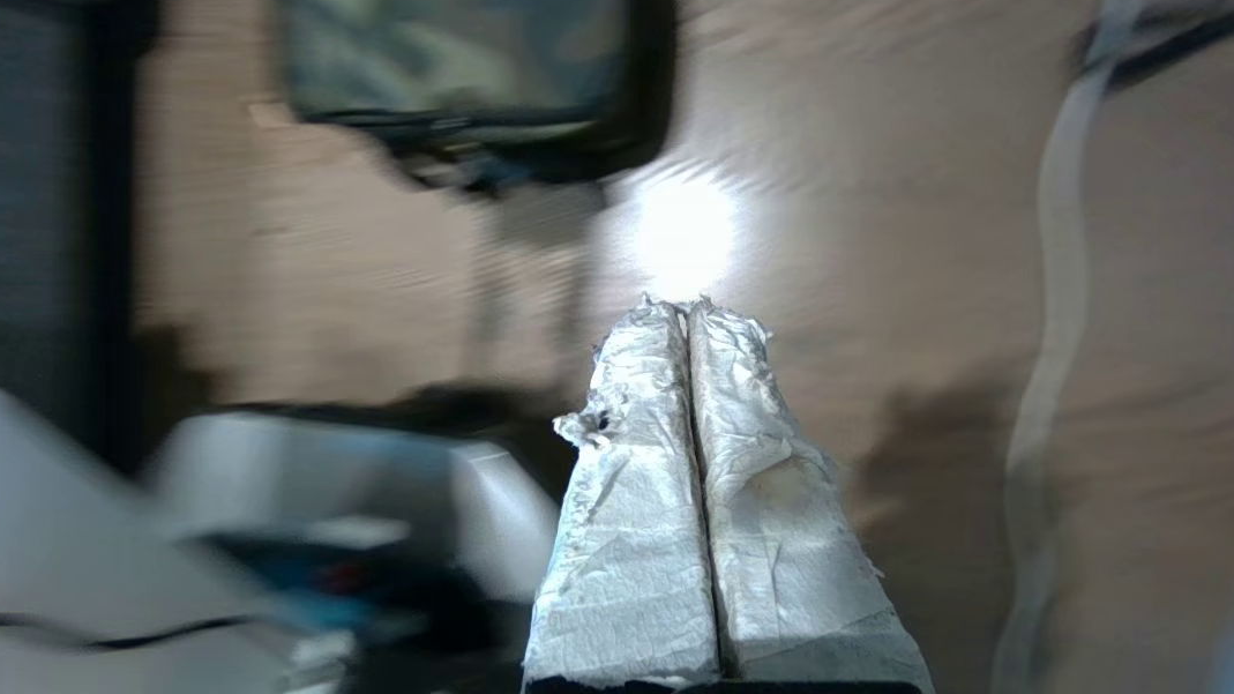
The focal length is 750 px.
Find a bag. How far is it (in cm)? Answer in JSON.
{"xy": [455, 35], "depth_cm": 60.4}
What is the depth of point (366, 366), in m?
0.84
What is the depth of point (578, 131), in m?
0.62
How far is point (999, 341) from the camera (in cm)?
70.0
